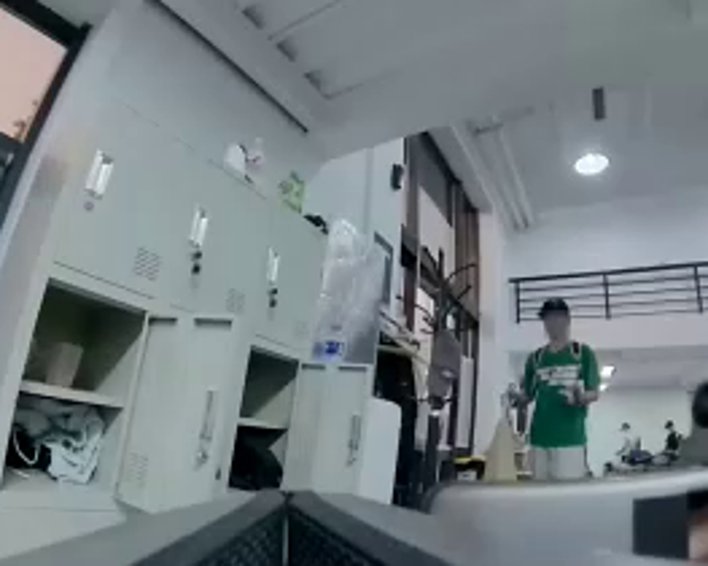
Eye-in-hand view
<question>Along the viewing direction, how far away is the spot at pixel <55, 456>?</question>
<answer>The depth is 71.2 centimeters.</answer>
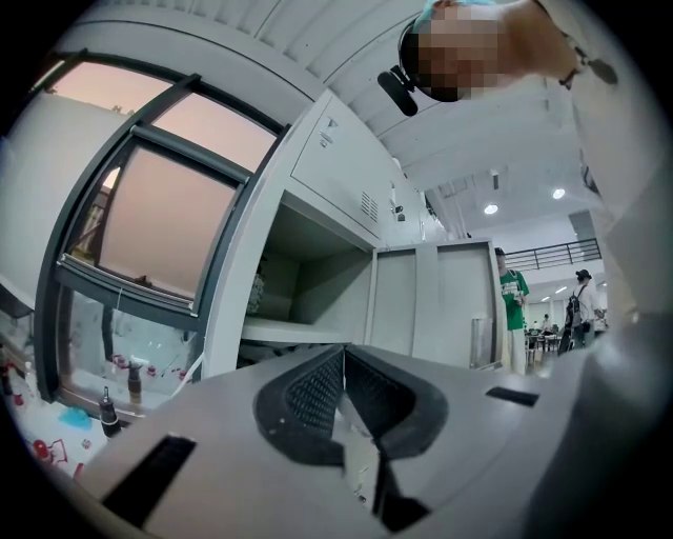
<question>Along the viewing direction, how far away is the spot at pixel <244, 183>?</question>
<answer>The depth is 79.9 centimeters.</answer>
